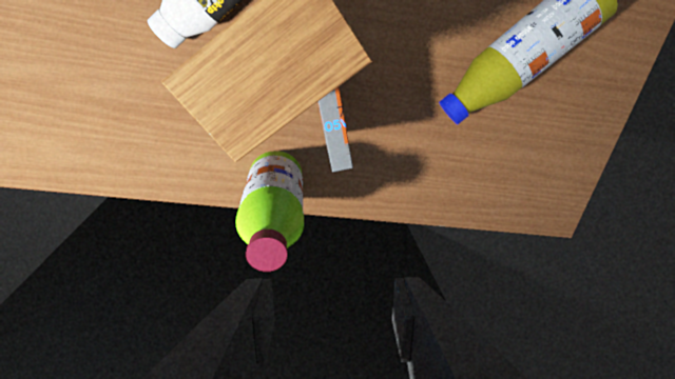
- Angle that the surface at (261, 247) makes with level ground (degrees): 0°
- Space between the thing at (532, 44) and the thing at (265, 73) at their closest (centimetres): 12.0 cm
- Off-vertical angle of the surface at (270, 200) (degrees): 27°
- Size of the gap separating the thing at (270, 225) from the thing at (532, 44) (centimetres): 15.9 cm
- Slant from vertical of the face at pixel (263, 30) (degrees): 90°
